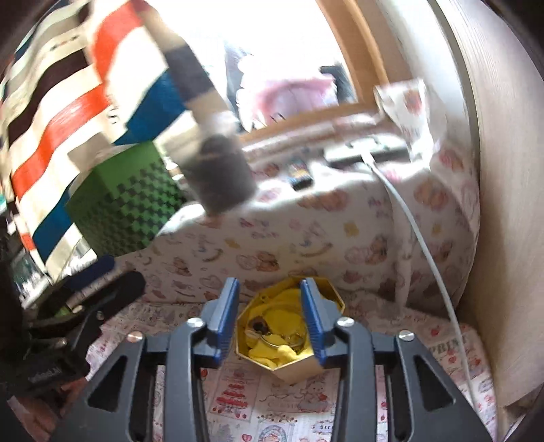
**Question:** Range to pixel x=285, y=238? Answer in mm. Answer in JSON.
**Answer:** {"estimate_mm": 211}

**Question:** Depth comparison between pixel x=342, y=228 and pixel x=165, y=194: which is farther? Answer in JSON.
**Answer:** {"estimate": "pixel x=165, y=194"}

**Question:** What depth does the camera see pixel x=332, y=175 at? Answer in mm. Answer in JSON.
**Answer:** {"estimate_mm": 193}

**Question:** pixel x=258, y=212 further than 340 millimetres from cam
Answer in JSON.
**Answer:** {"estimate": false}

